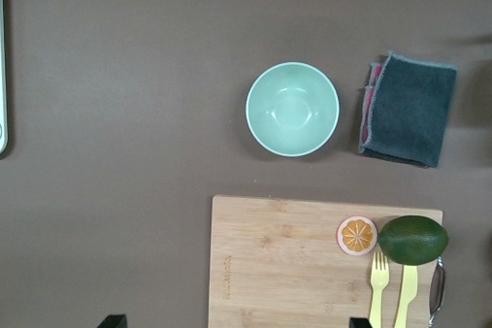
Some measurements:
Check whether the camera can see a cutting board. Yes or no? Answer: Yes.
